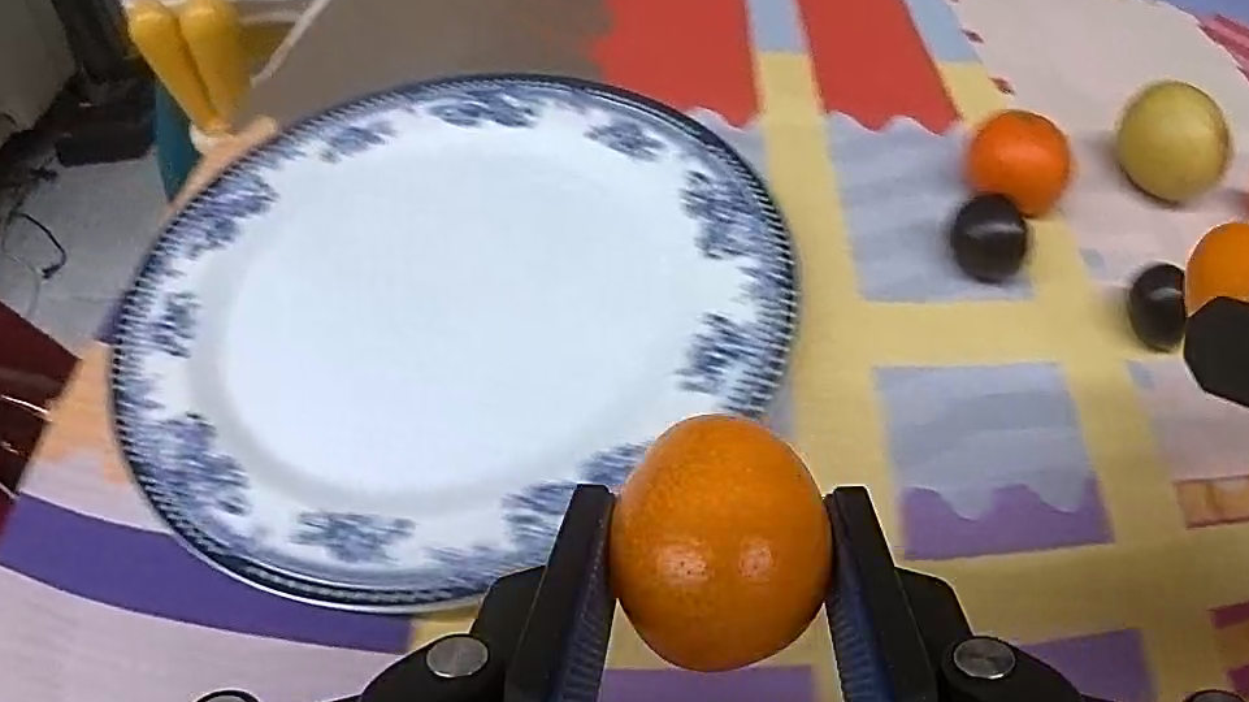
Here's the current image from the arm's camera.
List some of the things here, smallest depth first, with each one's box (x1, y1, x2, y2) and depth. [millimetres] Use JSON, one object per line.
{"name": "blue and white plate", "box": [112, 75, 797, 611], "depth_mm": 218}
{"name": "dark round fruit", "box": [1127, 263, 1187, 351], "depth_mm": 227}
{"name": "dark round fruit", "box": [949, 194, 1029, 283], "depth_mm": 243}
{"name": "yellow-green round fruit", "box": [1115, 81, 1233, 204], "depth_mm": 268}

